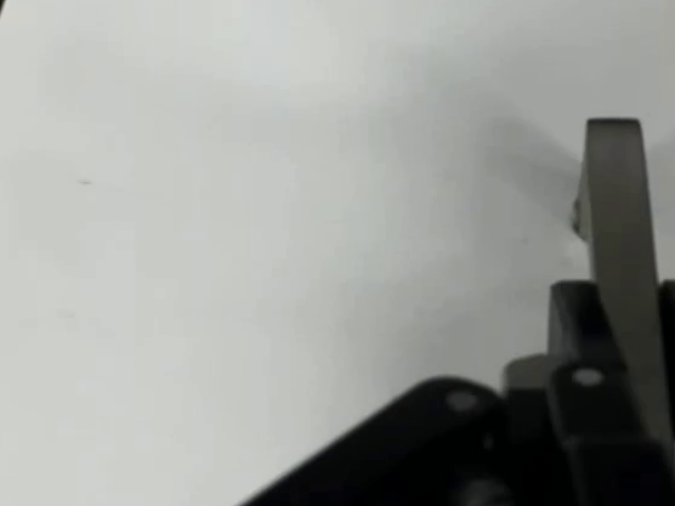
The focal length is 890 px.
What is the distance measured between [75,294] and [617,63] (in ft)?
0.461

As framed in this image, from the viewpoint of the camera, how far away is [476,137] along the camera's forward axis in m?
0.214

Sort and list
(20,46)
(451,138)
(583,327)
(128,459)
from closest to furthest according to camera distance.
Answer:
(583,327) → (128,459) → (451,138) → (20,46)

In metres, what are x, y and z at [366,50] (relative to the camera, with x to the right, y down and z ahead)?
(0.008, -0.052, 0.232)

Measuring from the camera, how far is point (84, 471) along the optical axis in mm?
191

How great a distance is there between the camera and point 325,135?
8.71 inches

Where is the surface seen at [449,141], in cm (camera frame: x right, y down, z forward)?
(2.7, -2.7, 21.4)

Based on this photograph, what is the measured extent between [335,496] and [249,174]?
0.129 m

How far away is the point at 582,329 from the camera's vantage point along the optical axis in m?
0.142

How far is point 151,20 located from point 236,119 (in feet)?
0.142

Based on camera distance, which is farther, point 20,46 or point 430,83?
point 20,46

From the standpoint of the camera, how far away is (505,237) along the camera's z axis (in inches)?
7.86

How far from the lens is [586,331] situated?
14.1cm

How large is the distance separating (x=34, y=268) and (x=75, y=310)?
16 millimetres

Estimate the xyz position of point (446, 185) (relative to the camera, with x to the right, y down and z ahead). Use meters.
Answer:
(0.026, -0.016, 0.209)

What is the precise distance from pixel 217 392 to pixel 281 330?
0.018m

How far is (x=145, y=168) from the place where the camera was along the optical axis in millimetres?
226

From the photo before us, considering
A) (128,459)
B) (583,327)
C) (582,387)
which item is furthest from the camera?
(128,459)

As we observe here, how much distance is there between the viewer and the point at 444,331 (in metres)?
0.192

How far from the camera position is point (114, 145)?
23.0 centimetres

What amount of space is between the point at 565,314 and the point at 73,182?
0.131 meters

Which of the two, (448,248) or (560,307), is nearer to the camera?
(560,307)

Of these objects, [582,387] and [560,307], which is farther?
[560,307]
